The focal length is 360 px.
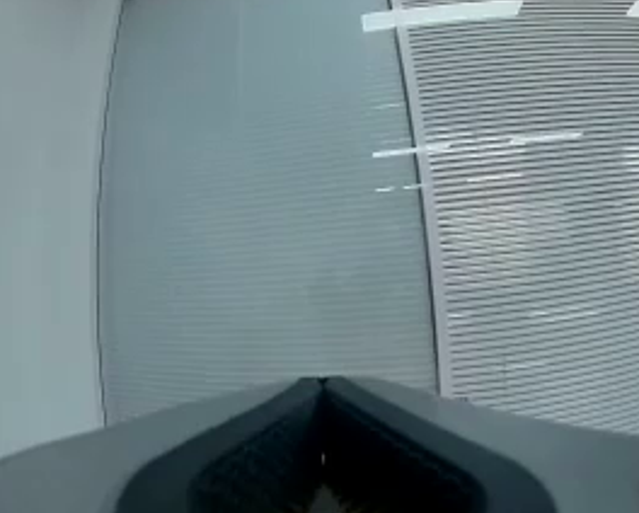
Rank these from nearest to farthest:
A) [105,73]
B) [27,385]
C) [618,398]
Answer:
[618,398]
[27,385]
[105,73]

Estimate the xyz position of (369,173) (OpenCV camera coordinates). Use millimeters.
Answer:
(144, -240, 1026)

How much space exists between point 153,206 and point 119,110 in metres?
0.42

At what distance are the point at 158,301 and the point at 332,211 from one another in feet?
2.04

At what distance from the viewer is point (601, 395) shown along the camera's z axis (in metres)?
0.89

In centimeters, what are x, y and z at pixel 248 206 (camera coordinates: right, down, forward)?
(-21.6, -14.7, 108.2)

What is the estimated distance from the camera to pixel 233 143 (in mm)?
1100

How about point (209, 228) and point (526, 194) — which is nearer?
point (526, 194)

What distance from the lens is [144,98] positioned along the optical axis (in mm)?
1169

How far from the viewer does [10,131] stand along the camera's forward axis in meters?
0.99

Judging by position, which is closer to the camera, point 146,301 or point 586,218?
point 586,218

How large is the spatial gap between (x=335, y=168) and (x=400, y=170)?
0.627 feet

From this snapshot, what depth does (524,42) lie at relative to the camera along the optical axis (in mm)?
959

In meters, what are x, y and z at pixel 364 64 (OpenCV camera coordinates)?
(0.142, -0.603, 1.041)

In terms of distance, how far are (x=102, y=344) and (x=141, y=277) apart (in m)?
0.29

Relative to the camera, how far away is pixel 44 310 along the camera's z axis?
1102 mm

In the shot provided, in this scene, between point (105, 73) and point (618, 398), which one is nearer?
point (618, 398)

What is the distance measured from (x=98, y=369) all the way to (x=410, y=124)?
50.88 inches

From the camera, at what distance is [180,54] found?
1155 millimetres

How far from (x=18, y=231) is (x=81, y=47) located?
32.27 inches

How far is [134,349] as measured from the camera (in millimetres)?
1128

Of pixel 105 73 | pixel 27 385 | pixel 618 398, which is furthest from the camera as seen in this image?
pixel 105 73

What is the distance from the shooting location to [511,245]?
0.96 metres
